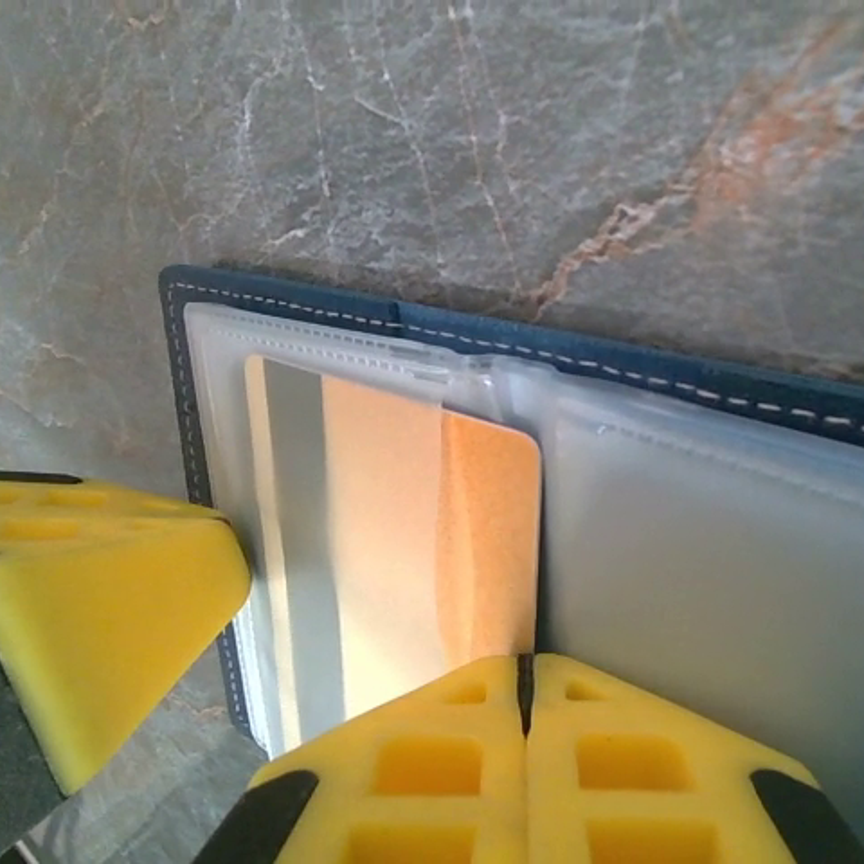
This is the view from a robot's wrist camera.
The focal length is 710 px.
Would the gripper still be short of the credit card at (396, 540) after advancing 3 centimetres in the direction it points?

no

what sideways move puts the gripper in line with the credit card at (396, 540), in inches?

0.8 inches to the left

